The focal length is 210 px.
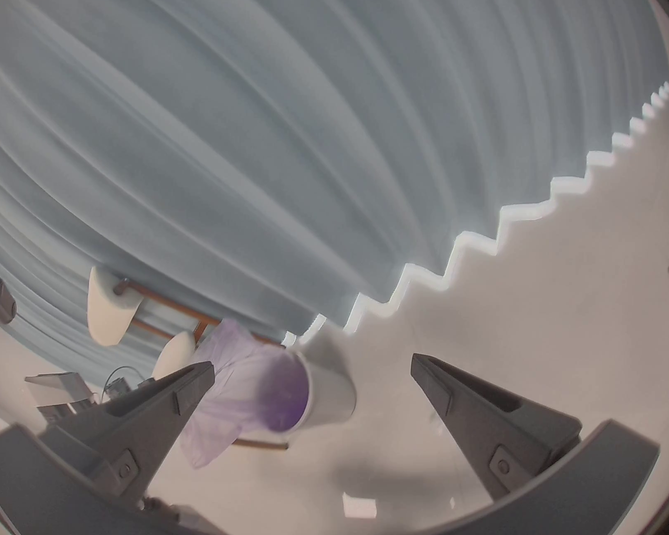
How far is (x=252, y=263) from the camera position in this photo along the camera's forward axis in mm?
497

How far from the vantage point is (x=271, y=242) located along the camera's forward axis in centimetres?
53.0

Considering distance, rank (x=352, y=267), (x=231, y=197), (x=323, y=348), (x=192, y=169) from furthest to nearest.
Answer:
1. (x=323, y=348)
2. (x=352, y=267)
3. (x=231, y=197)
4. (x=192, y=169)

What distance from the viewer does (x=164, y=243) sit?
474mm

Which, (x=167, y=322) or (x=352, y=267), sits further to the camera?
(x=167, y=322)

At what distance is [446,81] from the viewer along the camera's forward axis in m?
0.266

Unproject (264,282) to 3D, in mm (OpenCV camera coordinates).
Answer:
(-177, 39, 531)

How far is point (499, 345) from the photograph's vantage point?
0.456 m

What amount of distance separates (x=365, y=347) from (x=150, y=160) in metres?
0.781

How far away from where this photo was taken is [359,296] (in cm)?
78.8

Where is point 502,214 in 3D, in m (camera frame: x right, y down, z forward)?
(0.522, -0.158, 0.561)

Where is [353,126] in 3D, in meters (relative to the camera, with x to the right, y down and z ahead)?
(0.033, -0.219, 0.299)

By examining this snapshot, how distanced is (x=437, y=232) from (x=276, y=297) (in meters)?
0.551

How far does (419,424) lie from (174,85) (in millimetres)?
880

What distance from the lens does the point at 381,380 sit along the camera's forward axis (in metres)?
0.607

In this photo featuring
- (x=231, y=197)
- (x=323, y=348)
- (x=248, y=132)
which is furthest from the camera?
(x=323, y=348)

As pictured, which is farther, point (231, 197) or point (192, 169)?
point (231, 197)

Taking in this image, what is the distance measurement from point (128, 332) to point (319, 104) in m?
1.087

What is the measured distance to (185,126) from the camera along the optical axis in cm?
25.2

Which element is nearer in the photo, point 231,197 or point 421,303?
point 231,197

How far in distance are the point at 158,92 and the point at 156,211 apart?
0.754 feet

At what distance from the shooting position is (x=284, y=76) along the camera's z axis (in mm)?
250

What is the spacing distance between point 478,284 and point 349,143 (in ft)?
1.723
